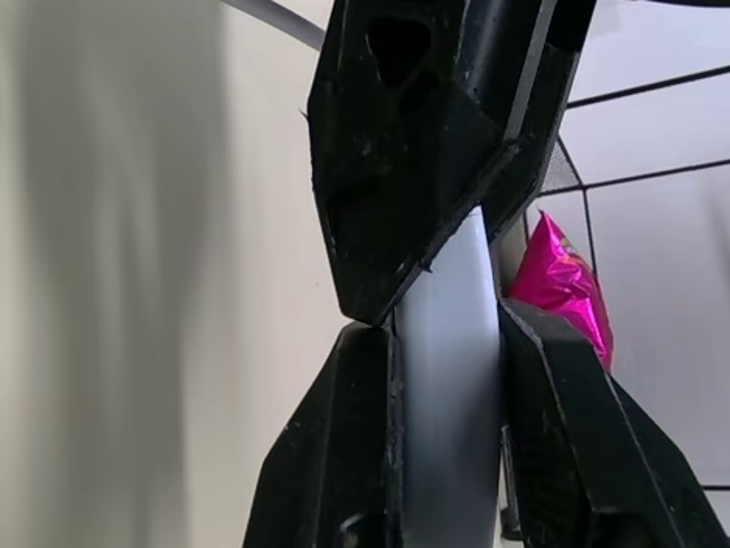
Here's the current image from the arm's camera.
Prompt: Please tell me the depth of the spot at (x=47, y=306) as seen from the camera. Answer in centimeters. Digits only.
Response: 13.1

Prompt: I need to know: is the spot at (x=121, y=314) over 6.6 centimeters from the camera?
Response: yes

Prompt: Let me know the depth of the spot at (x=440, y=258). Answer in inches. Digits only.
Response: 3.3

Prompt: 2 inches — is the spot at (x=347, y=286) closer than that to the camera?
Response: no

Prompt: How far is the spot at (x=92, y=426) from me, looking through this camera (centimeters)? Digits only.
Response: 13.7

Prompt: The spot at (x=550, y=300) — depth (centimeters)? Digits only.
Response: 46.1

